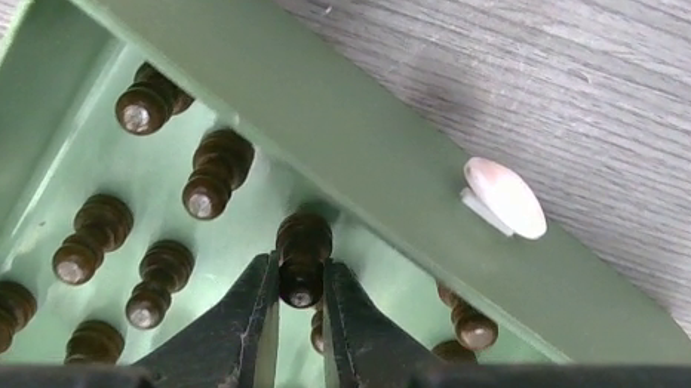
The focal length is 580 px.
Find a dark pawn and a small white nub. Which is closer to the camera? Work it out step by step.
Dark pawn: pixel (103, 219), depth ≈ 16.0 cm
Small white nub: pixel (497, 196), depth ≈ 11.6 cm
Compare the depths: 11.6 < 16.0
Answer: small white nub
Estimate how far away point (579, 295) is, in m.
0.13
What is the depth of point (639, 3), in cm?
13.4
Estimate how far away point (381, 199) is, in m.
0.10
